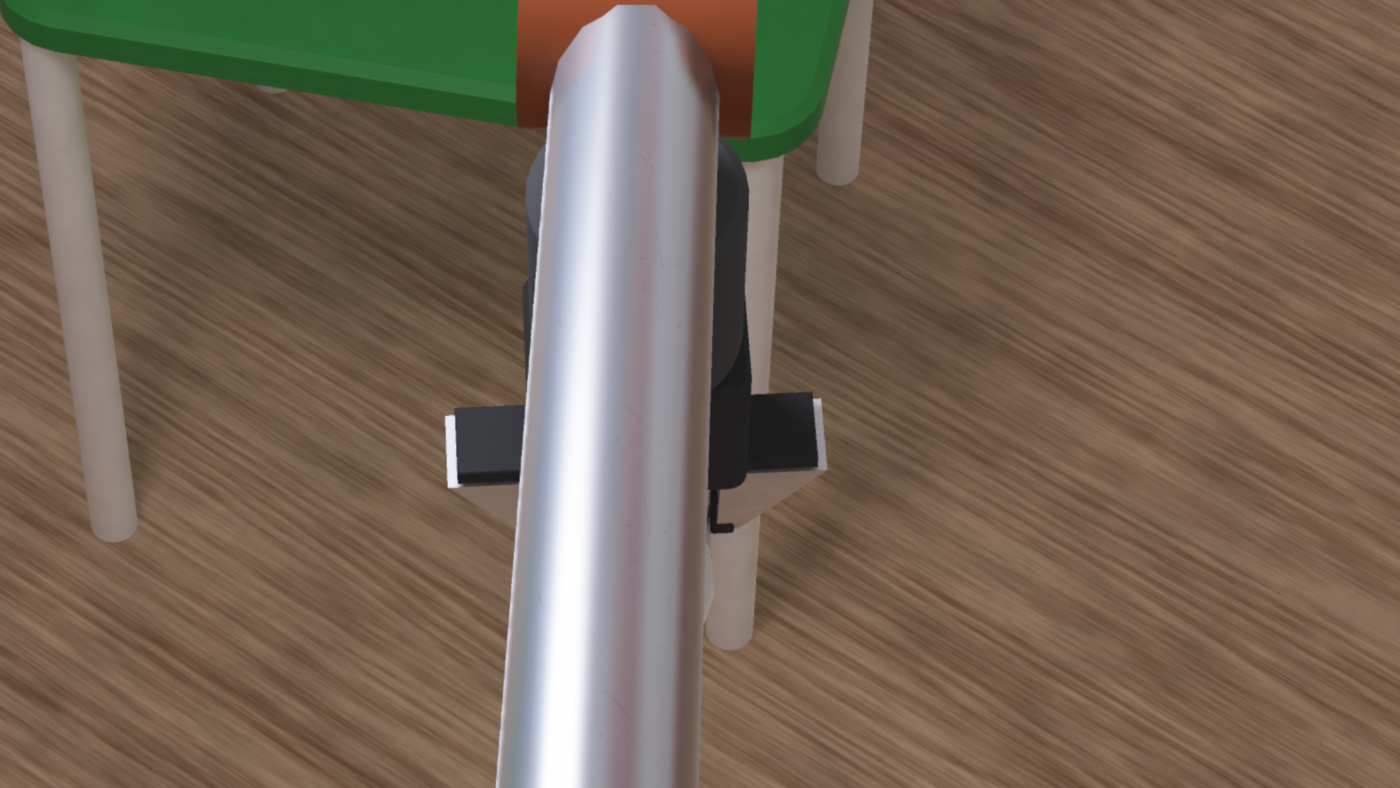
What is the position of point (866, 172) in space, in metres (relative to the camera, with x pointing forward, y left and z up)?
(2.665, -0.109, 0.145)

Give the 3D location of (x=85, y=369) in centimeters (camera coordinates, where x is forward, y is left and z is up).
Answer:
(233.0, 35.2, 1.4)

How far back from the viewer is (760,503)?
1180 mm

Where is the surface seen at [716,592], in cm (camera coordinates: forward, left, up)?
(238.2, -1.0, -11.6)

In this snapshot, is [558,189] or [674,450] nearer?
[674,450]

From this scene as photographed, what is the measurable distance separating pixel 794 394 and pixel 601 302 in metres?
0.281

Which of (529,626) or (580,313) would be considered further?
(580,313)

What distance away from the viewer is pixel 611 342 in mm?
877

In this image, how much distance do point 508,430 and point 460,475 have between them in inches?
0.77

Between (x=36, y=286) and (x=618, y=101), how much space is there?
5.561 feet

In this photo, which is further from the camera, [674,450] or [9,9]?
[9,9]

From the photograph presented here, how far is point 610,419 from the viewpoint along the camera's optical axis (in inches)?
33.83

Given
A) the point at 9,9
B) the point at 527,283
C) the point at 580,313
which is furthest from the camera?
the point at 9,9

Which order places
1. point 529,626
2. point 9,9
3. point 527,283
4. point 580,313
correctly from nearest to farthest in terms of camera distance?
point 529,626 < point 580,313 < point 527,283 < point 9,9

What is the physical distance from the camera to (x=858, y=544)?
2473mm

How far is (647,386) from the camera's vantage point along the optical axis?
0.868 metres

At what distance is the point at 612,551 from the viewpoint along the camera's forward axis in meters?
0.831

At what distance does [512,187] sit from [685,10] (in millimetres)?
1689

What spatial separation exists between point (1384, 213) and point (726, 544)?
1.875 feet

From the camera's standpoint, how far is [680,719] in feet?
2.653

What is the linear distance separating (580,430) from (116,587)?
1.615 m

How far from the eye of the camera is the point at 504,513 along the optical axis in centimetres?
117.5

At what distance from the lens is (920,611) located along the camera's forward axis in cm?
244.2
